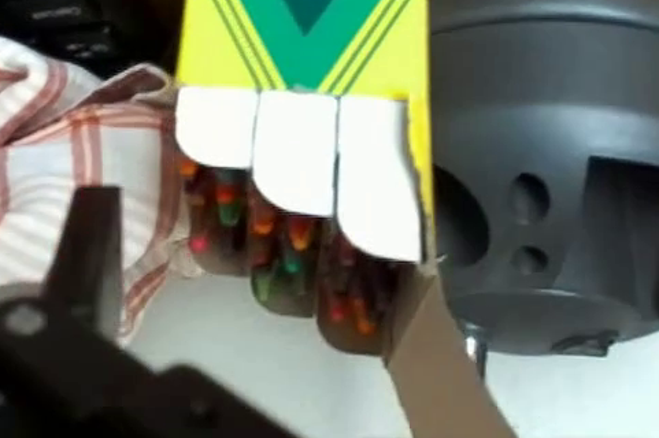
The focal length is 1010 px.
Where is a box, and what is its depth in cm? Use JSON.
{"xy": [303, 44], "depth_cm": 23.4}
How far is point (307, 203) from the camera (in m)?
0.22
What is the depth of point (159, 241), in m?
0.30
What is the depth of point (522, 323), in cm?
34.3
